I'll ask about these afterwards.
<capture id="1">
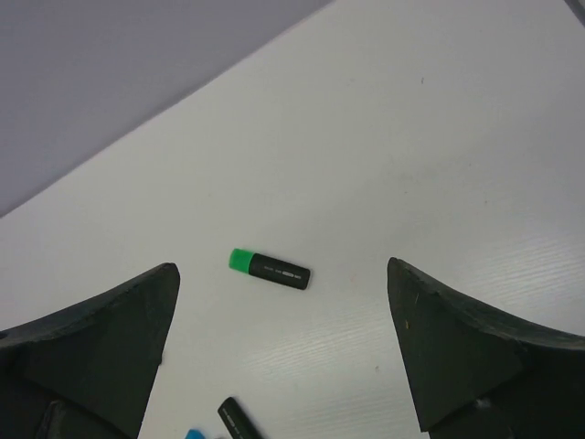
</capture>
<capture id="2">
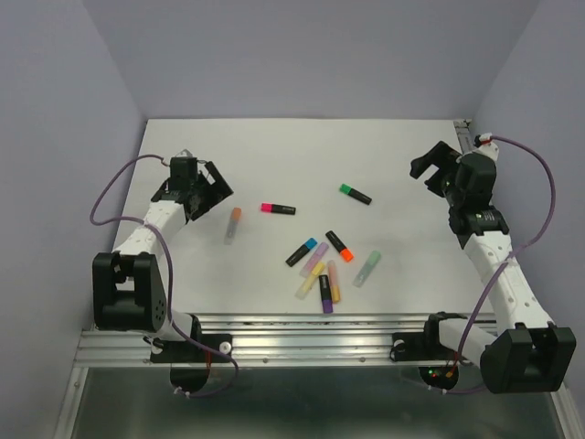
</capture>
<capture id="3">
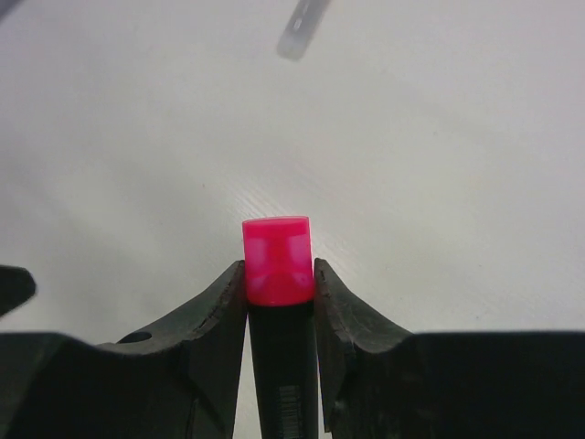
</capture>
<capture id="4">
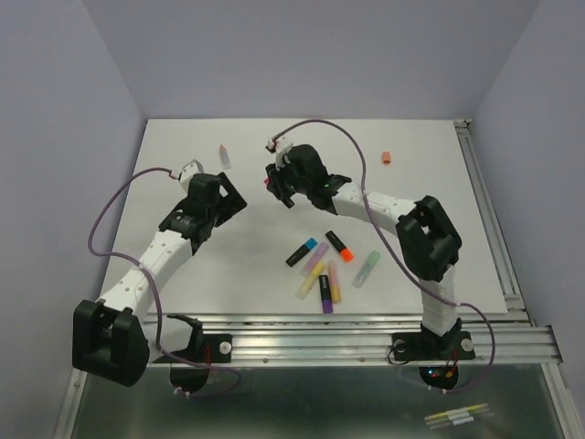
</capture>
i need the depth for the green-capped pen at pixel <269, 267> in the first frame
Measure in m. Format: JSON {"value_m": 0.412}
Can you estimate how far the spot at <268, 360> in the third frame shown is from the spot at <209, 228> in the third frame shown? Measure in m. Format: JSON {"value_m": 0.170}
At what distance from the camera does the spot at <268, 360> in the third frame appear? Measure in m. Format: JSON {"value_m": 0.141}
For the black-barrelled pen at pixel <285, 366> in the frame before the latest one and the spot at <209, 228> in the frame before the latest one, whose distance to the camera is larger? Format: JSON {"value": "spot at <209, 228> in the frame before the latest one"}
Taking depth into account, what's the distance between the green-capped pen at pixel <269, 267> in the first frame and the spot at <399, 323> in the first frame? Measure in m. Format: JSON {"value_m": 0.289}
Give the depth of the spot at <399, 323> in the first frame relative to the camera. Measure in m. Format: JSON {"value_m": 0.131}
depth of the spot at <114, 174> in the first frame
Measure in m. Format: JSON {"value_m": 0.623}
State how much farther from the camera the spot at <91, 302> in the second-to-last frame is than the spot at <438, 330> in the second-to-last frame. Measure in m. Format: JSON {"value_m": 0.039}
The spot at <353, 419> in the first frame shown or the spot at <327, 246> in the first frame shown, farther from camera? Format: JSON {"value": "spot at <327, 246> in the first frame shown"}
